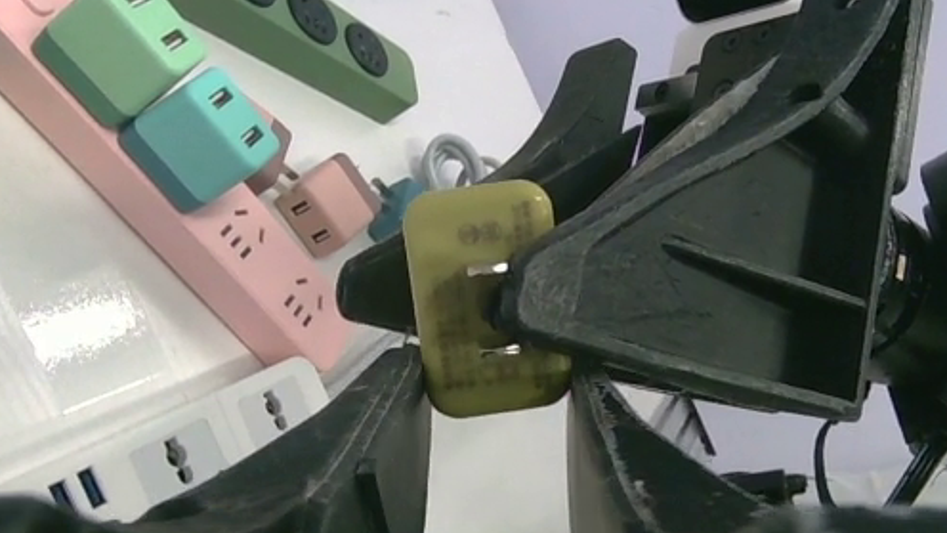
[request] Which way should the teal plug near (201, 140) be pushed to move it toward the middle of the photo, right or left?
[reply] right
[request] Scanning this photo from bottom to top, which do you reach first, the white power strip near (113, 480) or the teal plug?
[reply] the white power strip
[request] To move the teal plug away from the middle of the image, do I slide it right or left?
[reply] left
[request] Bucketing x into two bins where bin 0 is the right half, which does the white power strip fall in, column 1 or column 0?
[reply] column 1
[request] Of the right or left border of the picture, which does the white power strip sit away from?
[reply] right
